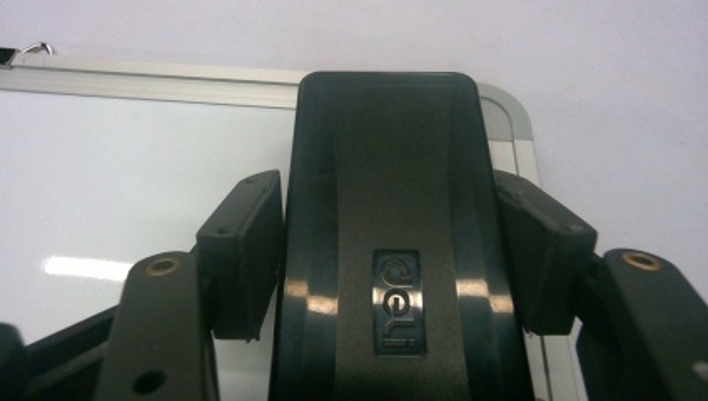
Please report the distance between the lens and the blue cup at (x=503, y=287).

I don't see a blue cup.

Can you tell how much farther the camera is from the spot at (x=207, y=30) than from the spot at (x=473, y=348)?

9.9 cm behind.

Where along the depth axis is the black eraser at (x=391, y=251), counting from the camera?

About 7.4 cm.

